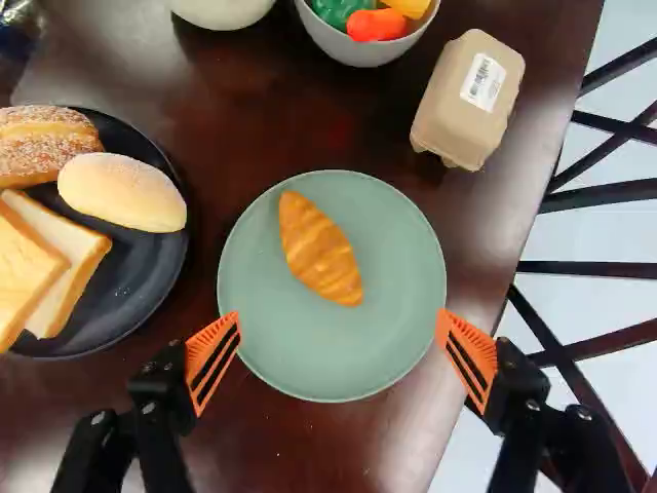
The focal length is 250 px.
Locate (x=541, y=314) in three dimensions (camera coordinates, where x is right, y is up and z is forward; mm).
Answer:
(951, -272, 1125)

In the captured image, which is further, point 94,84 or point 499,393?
point 94,84

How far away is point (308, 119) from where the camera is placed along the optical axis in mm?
299

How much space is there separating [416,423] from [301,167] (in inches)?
13.44

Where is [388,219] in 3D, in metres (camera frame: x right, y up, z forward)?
(0.062, 0.045, 0.296)

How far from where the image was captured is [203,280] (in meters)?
0.272

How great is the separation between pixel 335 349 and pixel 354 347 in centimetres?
2.3

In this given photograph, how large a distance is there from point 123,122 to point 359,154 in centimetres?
26.0

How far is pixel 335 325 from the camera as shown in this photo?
0.284 metres

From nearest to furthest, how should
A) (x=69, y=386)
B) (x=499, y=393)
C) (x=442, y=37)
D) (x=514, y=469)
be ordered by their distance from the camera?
(x=514, y=469) → (x=499, y=393) → (x=69, y=386) → (x=442, y=37)

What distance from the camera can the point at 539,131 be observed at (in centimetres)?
34.1

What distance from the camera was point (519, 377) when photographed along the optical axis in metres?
0.109

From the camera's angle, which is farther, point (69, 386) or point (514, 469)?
point (69, 386)

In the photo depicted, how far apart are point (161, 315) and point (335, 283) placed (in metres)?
0.192

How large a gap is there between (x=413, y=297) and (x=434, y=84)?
9.58 inches

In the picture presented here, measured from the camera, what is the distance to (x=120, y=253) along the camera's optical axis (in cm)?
26.0

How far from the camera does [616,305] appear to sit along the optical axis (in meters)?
1.173

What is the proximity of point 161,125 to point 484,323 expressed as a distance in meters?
0.457

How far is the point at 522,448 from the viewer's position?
0.281 feet

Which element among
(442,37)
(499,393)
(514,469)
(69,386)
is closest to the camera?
(514,469)

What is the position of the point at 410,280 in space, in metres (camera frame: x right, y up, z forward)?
(0.089, -0.030, 0.297)

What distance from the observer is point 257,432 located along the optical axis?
0.272m

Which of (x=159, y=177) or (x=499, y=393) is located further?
(x=159, y=177)
